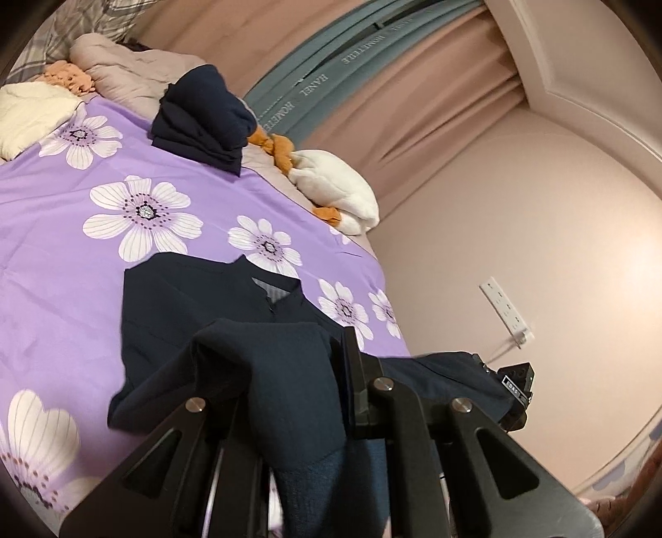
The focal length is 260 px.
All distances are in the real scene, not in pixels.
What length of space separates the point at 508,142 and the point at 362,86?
3.822 ft

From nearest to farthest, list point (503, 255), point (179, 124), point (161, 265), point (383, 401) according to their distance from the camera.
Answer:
1. point (383, 401)
2. point (161, 265)
3. point (179, 124)
4. point (503, 255)

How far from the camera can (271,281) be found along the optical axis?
54.1 centimetres

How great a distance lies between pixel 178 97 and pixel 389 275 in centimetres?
151.5

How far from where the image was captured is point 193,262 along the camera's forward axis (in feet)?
1.215

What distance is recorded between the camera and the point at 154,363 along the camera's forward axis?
0.230 metres

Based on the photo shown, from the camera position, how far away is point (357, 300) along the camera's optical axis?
0.882 m

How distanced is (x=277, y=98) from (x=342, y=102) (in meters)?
0.376

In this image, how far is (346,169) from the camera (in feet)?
3.364

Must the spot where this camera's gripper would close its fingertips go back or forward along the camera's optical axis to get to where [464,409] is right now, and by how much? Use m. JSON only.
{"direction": "back", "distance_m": 0.069}

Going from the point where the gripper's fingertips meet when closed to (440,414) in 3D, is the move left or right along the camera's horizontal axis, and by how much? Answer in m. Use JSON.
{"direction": "right", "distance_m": 0.034}

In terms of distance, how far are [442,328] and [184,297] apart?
1286 mm

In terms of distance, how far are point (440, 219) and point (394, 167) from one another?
0.471 meters

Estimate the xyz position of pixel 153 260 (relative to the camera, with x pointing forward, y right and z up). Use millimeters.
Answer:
(309, -263, 16)

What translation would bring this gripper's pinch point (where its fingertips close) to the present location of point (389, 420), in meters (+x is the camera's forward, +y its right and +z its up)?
(-0.066, 0.017, -0.009)

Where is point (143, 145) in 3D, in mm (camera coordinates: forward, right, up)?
(446, -467, 310)

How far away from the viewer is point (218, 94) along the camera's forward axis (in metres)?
0.534

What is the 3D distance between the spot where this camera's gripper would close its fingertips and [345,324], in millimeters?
583

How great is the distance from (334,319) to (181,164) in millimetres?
582

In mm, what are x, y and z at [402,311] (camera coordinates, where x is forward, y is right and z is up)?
(1491, 424, -245)

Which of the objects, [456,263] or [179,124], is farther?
[456,263]

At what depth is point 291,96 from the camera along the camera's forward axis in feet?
3.875

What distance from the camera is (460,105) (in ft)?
4.376

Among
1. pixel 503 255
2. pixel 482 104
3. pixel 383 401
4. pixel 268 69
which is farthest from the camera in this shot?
pixel 482 104

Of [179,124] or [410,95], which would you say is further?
[410,95]

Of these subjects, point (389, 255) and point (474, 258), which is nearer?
point (474, 258)

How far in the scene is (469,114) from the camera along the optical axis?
138.3 centimetres
